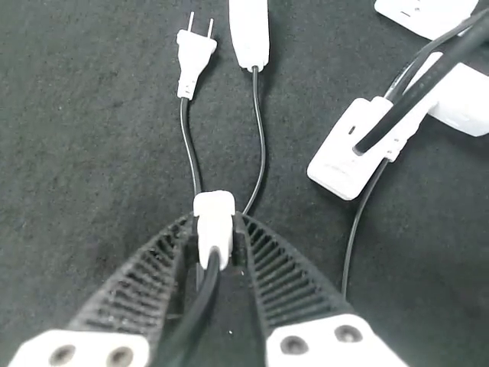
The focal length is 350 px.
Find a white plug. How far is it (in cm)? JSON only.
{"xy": [215, 207], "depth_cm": 13.3}
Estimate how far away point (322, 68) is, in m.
0.21
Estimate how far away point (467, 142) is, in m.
0.20
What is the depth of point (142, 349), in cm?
7.2
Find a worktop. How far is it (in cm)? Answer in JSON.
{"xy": [77, 153], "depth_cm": 21.5}
